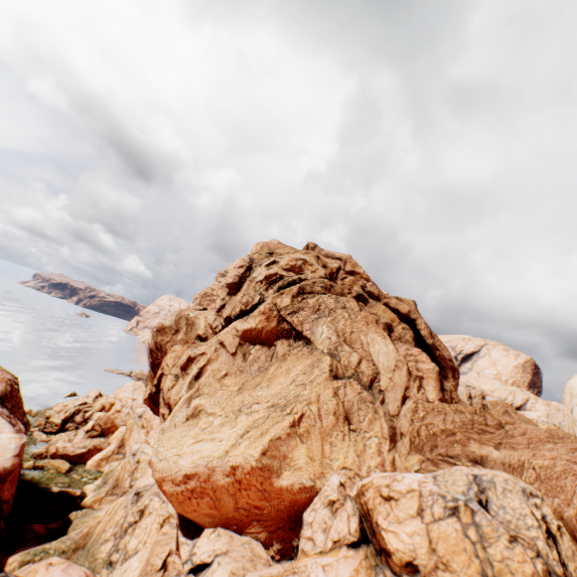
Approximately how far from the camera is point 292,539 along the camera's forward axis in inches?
818

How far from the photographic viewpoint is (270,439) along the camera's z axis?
69.6 ft

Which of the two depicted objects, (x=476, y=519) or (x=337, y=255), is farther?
(x=337, y=255)

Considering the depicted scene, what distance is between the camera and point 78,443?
4647 centimetres

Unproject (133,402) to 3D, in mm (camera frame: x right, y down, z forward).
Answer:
(-27022, 20040, 54737)

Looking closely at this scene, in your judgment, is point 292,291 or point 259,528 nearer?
point 259,528

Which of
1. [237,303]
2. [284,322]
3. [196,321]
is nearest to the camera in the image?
[284,322]

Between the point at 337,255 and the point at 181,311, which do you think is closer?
the point at 337,255

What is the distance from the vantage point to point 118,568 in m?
19.9

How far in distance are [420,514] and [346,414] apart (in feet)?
26.4

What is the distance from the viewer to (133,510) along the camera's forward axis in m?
22.3

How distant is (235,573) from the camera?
16638 mm

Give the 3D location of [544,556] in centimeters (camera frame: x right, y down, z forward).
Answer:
(1200, 1261, 1546)

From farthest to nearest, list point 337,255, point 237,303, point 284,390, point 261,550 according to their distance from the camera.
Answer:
point 337,255 → point 237,303 → point 284,390 → point 261,550

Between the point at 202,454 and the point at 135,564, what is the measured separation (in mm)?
7308

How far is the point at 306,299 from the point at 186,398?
13.5 metres

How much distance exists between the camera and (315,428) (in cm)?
2276

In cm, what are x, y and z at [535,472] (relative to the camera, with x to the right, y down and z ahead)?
(1443, 1078, 1920)

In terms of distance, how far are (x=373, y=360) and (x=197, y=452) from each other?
16.2 meters

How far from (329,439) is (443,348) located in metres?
27.2

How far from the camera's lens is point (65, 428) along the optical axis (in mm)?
51136

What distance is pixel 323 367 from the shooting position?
2573cm

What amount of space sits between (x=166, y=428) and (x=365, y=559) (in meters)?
15.0
